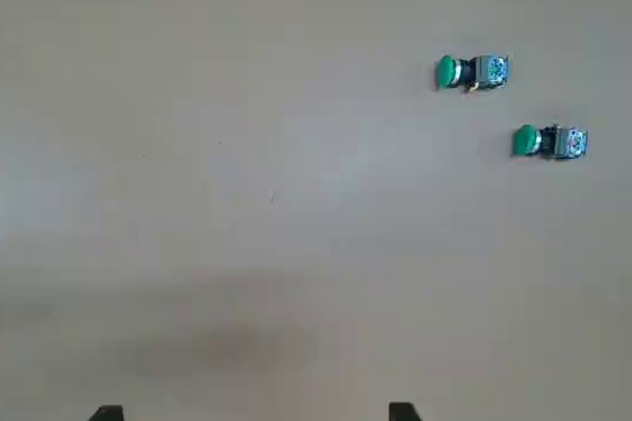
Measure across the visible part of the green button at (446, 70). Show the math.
Real size ~ 3.7 cm
Edges: (446, 56), (446, 87)
Size in the image = 87 - 56 = 31 px
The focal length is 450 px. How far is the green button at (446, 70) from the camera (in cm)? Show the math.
Distance from the camera = focal length * real size / size in the image = 450 * 3.7 / 31 = 53.7 cm
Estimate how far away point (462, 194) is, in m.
0.585
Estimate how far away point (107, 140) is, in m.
0.588
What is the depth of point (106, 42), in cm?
57.4
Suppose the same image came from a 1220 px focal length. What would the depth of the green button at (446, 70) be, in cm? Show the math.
Distance from the camera = focal length * real size / size in the image = 1220 * 3.7 / 31 = 145.6 cm
